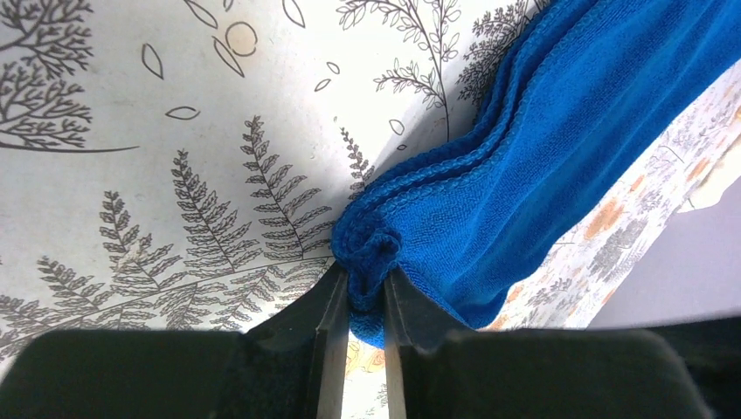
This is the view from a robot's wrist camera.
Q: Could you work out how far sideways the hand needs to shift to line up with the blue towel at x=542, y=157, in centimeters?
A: 8.1 cm right
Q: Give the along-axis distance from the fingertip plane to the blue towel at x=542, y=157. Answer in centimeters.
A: about 5.1 cm
